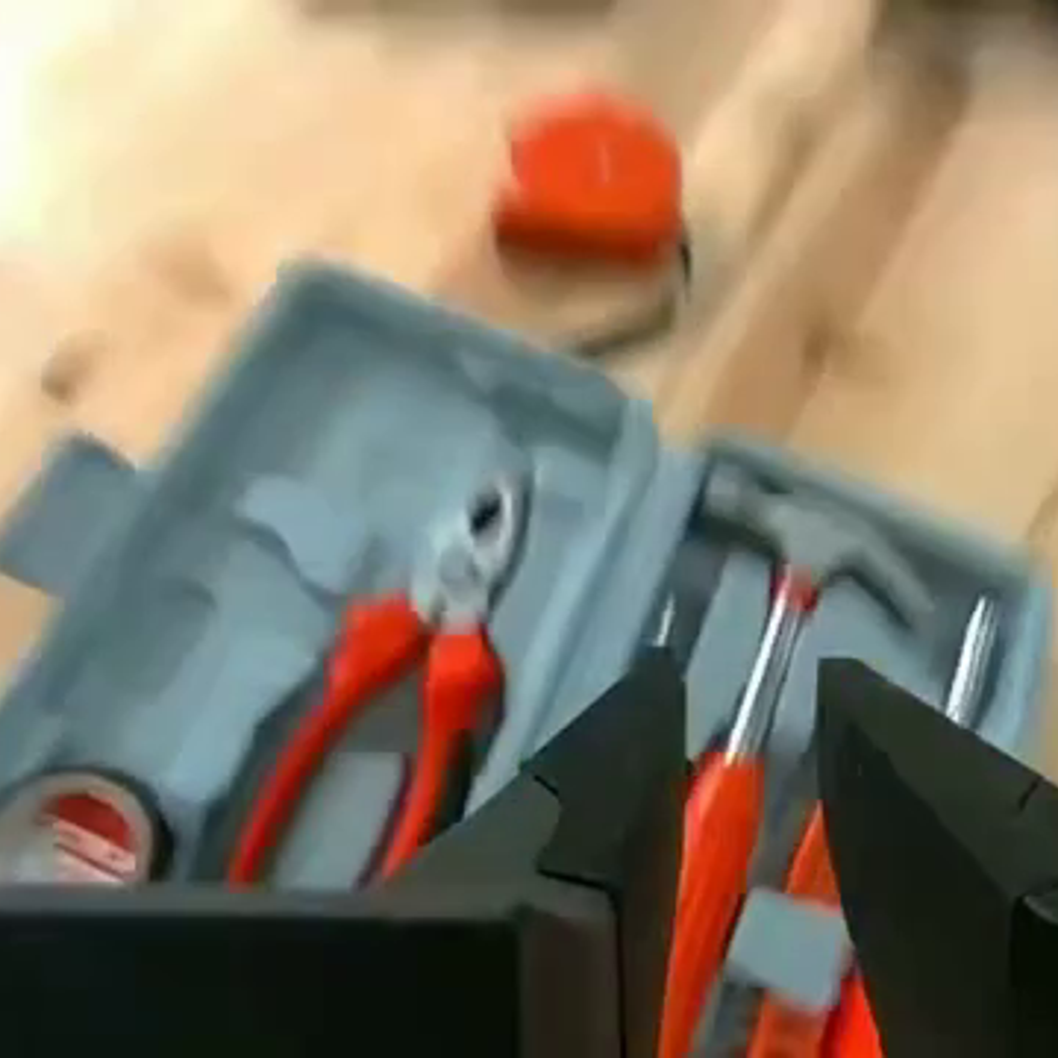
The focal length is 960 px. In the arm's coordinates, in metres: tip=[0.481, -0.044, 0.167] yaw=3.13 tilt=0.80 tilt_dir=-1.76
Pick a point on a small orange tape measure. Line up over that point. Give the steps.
Small orange tape measure: pixel (589, 177)
Going straight down, the gripper lands at: (584, 864)
Error right in the image ≈ -0.010 m
Error up in the image ≈ 0.217 m
Image right, in the arm's axes = (cos(yaw), sin(yaw)) = (cos(3.13), sin(3.13)) = (-1.000, 0.012)
Image up, in the arm's axes = (-sin(yaw), cos(yaw)) = (-0.012, -1.000)
Move = error right × image right + error up × image up = -0.010 × (-1.000, 0.012) + 0.217 × (-0.012, -1.000) = (0.007, -0.217) m
New position = tip + move = (0.481, -0.044) + (0.007, -0.217) = (0.488, -0.261) m
Length of the move = √(0.007² + (-0.217)²) = 0.217 m
Lined up before the move (within 0.02 m)? 0.217 ≥ 0.02, so no
